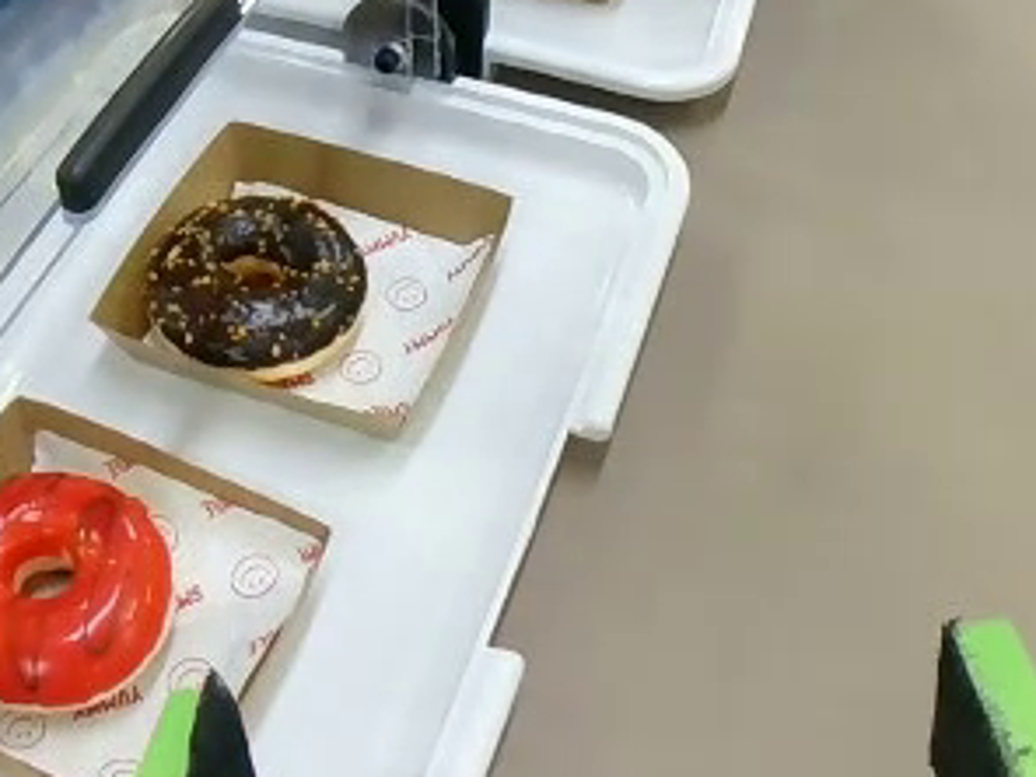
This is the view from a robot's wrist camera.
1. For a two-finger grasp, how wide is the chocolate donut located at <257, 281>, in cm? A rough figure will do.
Approx. 9 centimeters.
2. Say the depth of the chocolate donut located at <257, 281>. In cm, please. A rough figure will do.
Approx. 52 centimeters.
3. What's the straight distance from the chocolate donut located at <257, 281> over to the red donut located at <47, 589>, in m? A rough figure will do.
Approx. 0.16 meters.
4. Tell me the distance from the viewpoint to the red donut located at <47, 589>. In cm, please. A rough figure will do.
Approx. 43 centimeters.
